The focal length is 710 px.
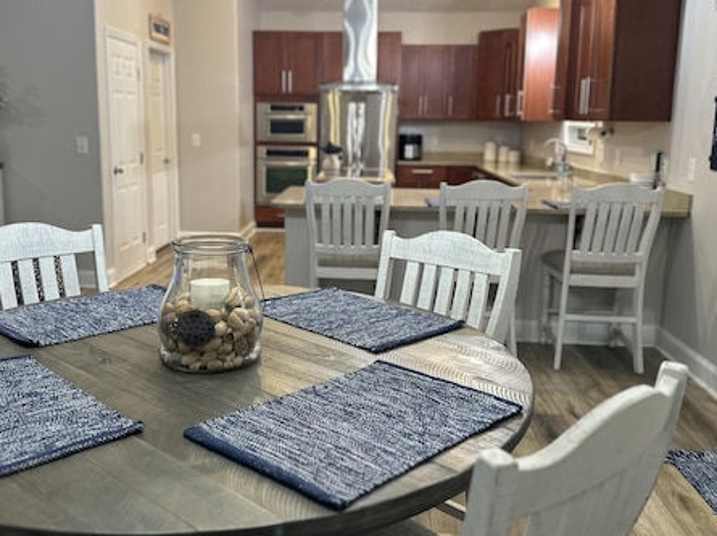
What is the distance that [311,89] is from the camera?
25.5 feet

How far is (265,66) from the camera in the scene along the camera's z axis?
7.75 m

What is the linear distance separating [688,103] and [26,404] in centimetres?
372

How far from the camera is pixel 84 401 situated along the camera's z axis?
4.03 feet

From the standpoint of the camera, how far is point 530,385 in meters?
1.41

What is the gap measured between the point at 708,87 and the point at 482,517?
353 centimetres

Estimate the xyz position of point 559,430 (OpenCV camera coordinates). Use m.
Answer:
(0.84, 0.68, 3.03)

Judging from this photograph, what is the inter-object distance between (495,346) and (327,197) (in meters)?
2.03

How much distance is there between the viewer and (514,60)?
720 cm

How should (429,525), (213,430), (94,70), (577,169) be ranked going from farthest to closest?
(577,169), (94,70), (429,525), (213,430)

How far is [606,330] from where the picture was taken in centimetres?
426

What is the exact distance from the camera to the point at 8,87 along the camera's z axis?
197 inches

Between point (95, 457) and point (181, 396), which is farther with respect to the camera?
point (181, 396)

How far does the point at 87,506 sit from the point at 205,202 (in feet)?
20.8

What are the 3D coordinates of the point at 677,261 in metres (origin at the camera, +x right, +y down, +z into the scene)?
(1.77, -0.04, 4.01)

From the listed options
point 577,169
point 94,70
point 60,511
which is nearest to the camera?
point 60,511

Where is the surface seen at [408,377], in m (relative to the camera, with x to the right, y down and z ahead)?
(0.10, 0.22, 1.41)

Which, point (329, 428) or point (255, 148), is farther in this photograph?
point (255, 148)

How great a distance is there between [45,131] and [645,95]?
4.06m

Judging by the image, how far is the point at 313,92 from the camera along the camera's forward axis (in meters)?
7.76

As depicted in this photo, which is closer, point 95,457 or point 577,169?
point 95,457

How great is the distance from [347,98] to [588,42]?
2761 mm

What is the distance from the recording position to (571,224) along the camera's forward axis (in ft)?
11.8
